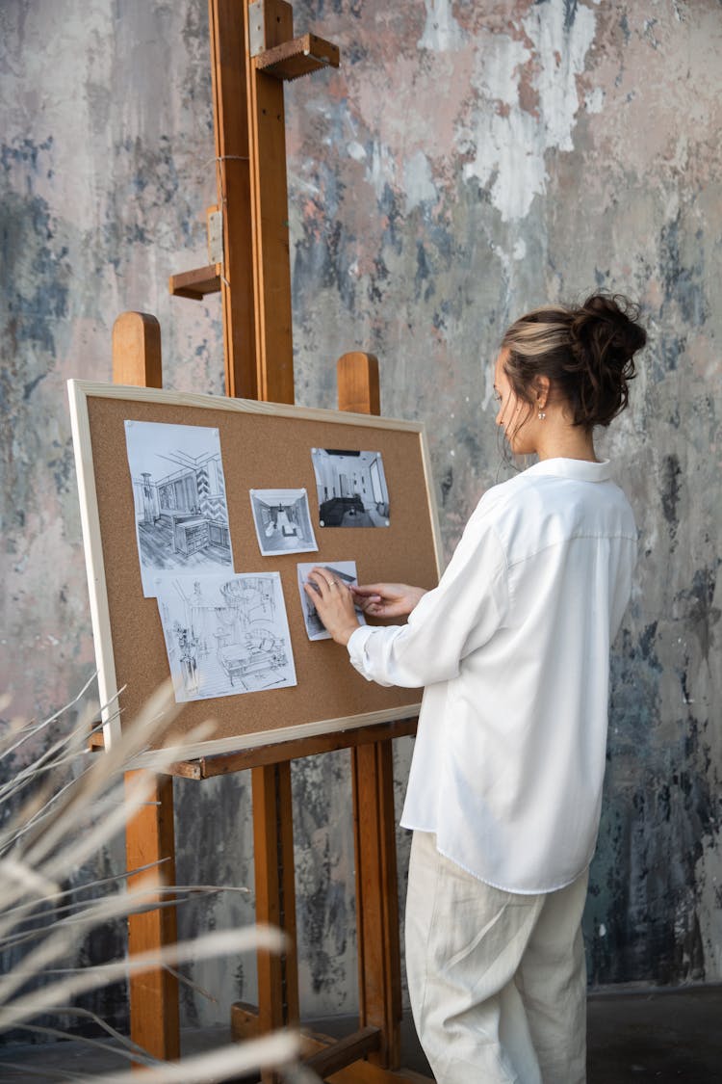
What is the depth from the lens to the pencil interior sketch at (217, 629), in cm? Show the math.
Edge pixels: (163, 636), (291, 637)
True size across the view ~ 22.6 cm
Size in the image = sqrt((291 - 163)**2 + (637 - 636)**2) = 128 px
Focal length ~ 970 px
Depth = focal length * true size / size in the image = 970 * 22.6 / 128 = 171.3 cm
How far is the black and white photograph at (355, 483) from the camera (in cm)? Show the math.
Edge pixels: (350, 450), (350, 527)
True size across the view ~ 16.3 cm
Size in the image = 527 - 450 = 77 px
Depth = focal length * true size / size in the image = 970 * 16.3 / 77 = 205.3 cm
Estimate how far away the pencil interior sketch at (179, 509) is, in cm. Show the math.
Edge pixels: (131, 420), (152, 598)
True size across the view ~ 31.3 cm
Size in the image = sqrt((152 - 131)**2 + (598 - 420)**2) = 179 px
Depth = focal length * true size / size in the image = 970 * 31.3 / 179 = 169.6 cm
